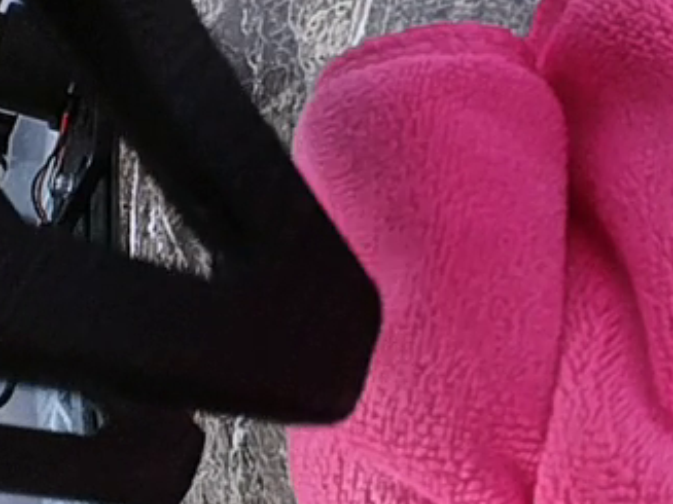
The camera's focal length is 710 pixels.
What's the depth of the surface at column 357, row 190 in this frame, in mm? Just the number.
88

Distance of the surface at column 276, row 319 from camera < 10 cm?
Yes.

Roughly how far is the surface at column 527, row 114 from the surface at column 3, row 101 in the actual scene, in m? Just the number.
0.371

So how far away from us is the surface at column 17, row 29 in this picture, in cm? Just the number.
37.5

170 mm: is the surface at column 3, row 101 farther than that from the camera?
Yes.

